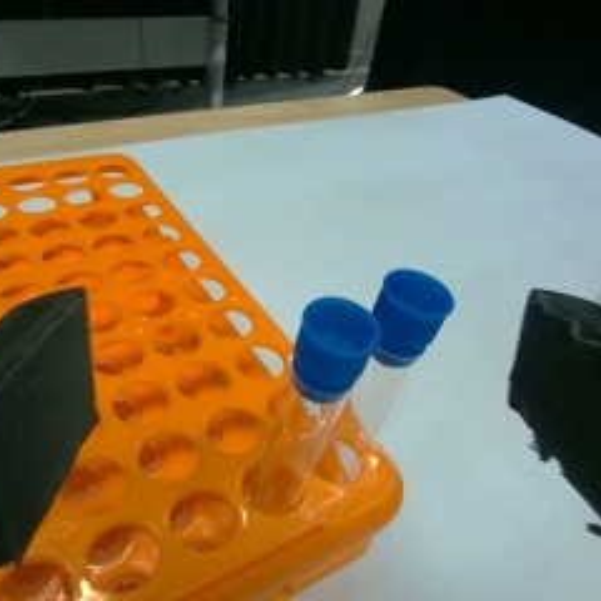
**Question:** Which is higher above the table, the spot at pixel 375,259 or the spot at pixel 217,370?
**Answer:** the spot at pixel 217,370

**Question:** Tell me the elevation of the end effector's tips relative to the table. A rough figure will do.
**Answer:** 112 mm

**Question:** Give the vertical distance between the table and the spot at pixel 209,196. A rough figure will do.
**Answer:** 0 mm

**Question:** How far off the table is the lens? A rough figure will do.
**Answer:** 188 mm

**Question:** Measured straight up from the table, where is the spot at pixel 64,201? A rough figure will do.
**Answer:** 48 mm

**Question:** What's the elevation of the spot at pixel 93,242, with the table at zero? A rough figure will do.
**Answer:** 48 mm

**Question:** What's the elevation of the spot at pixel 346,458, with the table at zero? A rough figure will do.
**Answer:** 55 mm

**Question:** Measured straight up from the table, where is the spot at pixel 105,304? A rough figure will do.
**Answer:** 47 mm

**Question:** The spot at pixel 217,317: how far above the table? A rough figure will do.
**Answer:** 46 mm

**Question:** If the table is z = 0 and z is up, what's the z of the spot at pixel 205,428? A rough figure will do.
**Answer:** 47 mm

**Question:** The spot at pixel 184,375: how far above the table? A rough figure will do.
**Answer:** 46 mm

